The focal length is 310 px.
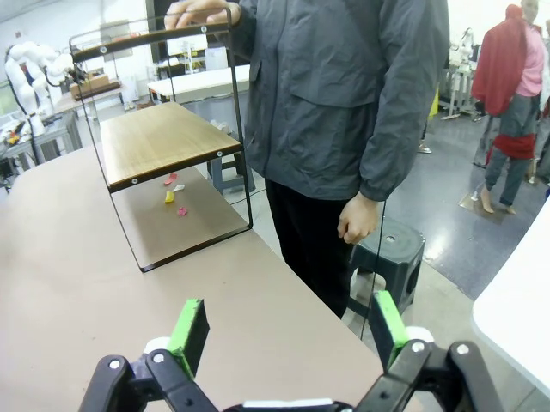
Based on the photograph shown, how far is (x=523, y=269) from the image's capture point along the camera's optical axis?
0.41 m

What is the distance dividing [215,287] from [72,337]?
0.23 meters

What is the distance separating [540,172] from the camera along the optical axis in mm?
2318

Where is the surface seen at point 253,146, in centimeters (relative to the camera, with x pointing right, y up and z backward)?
(-5.1, 16.9, -74.4)

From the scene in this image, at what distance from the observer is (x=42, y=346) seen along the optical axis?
334 mm

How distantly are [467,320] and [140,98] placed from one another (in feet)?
19.36

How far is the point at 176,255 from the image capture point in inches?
19.39

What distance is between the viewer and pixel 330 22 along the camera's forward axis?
467 millimetres

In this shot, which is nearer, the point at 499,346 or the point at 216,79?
the point at 499,346

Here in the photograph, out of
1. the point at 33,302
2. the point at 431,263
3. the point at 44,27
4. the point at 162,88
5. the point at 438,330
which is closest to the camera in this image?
the point at 33,302

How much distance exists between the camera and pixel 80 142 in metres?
2.50

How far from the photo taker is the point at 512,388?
873 millimetres

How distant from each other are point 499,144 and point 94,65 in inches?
230.35

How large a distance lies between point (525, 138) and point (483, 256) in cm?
84.1

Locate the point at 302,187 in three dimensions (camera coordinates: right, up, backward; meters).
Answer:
(0.061, 0.061, -0.675)

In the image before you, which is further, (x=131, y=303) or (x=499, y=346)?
(x=131, y=303)

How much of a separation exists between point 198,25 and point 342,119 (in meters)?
0.32

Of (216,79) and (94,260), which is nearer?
(94,260)

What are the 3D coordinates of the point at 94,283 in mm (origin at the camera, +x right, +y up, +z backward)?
(-300, -114, -445)

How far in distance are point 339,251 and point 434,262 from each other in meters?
1.07

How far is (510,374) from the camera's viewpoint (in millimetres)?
929

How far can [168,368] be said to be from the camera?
0.09 m

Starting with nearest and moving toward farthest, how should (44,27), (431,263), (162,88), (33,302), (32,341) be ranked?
(32,341)
(33,302)
(431,263)
(162,88)
(44,27)
